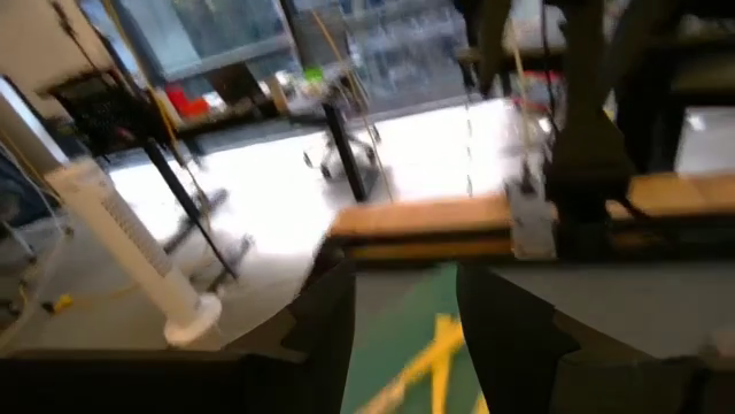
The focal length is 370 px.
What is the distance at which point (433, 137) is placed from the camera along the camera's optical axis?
2.79 m

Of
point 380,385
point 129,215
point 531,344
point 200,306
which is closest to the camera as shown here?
point 531,344

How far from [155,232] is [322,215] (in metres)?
1.33

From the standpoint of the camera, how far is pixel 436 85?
307.2cm

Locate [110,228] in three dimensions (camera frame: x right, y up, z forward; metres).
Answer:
(-1.040, -0.070, 1.472)

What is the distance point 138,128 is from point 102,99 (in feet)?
0.63

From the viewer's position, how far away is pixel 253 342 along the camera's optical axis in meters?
0.06

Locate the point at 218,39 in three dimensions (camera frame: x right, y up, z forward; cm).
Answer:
(-130.7, 146.8, 316.9)

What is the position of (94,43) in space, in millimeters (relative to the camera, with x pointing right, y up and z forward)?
(-2076, 1258, 2762)

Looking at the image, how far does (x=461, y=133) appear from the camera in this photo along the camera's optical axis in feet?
8.90

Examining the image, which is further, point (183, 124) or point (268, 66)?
point (268, 66)

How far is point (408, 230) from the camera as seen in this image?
0.58 meters

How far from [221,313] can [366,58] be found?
88.45 inches

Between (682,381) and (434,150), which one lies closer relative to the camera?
(682,381)

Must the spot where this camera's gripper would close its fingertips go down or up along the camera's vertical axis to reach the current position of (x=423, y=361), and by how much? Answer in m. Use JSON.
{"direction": "down", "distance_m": 0.137}

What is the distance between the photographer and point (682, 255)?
413 mm

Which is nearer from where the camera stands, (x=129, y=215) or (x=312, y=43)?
(x=129, y=215)

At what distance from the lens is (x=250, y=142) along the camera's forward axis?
360.0 centimetres

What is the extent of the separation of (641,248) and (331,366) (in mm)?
482

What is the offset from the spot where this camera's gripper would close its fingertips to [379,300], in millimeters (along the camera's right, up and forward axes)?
(1, -99, 380)

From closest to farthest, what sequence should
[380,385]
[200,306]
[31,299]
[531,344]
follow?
[531,344]
[380,385]
[200,306]
[31,299]

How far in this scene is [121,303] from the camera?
85.13 inches

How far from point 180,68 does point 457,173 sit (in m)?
2.72

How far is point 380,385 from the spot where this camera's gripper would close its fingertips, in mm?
325

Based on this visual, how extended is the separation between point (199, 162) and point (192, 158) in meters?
0.08

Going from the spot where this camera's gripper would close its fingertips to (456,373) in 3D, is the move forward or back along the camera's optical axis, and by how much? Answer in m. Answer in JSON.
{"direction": "forward", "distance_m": 0.268}

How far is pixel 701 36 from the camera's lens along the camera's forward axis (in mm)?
671
